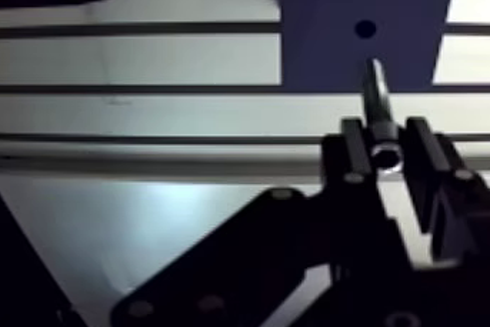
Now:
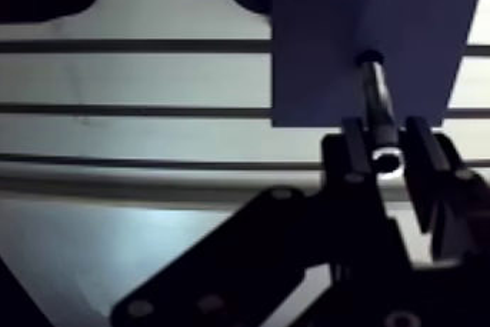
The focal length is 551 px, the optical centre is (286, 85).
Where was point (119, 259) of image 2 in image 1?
[140, 236]
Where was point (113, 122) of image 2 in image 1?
[138, 100]
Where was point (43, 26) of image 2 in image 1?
[78, 10]
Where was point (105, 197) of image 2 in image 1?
[128, 173]
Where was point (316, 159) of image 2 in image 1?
[323, 133]
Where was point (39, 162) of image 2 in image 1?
[67, 141]
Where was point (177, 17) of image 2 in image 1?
[197, 2]
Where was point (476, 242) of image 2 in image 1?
on the gripper
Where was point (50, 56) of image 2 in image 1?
[82, 39]
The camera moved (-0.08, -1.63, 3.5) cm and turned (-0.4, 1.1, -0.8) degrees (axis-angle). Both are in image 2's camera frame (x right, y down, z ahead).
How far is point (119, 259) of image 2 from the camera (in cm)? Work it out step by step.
In image 1: (140, 236)
Lens distortion: too large to triangulate
Estimated depth ≈ 42.1 cm
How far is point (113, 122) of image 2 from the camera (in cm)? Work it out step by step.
In image 1: (138, 100)
Lens distortion: too large to triangulate
Estimated depth ≈ 32.8 cm
